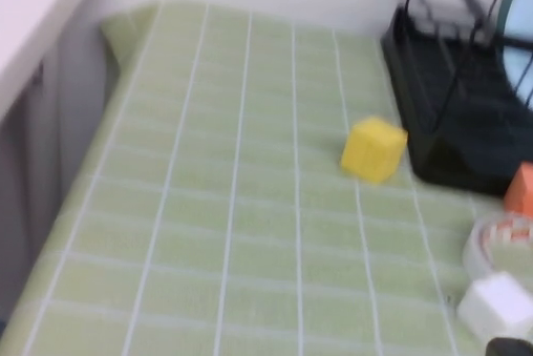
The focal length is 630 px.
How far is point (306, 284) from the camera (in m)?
0.412
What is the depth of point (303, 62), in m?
0.697
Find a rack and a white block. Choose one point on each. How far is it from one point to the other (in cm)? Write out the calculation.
Rack: at (472, 130), depth ~ 59.8 cm
White block: at (495, 309), depth ~ 38.6 cm
Gap across the image ~ 14.8 cm
Depth gap = 59.8 - 38.6 = 21.2 cm
Straight-line distance = sqrt(gap across the image**2 + depth gap**2) = sqrt(14.8**2 + 21.2**2) = 25.9 cm
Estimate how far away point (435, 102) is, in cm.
65.1
